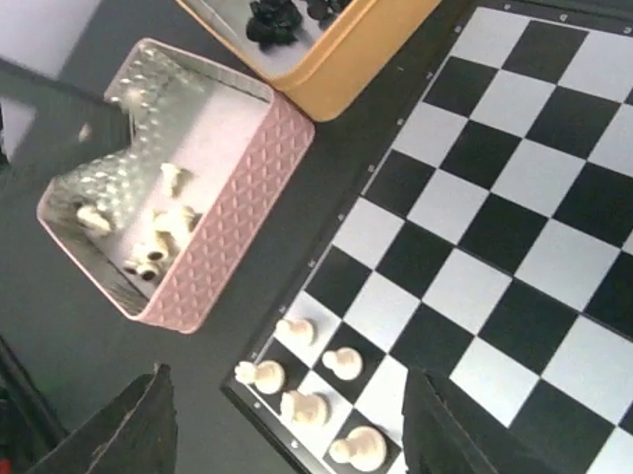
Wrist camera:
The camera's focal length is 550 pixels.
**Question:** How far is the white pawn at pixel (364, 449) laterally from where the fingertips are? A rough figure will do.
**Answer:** right by 4 centimetres

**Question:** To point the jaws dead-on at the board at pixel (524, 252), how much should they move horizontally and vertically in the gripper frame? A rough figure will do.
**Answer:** right by 11 centimetres, down by 6 centimetres

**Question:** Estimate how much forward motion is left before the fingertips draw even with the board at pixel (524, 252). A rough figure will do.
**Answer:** 15 centimetres

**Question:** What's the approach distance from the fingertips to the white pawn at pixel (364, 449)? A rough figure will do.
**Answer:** 10 centimetres

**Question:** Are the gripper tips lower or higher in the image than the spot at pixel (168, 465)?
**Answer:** higher

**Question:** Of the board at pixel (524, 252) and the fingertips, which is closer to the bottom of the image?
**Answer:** the fingertips

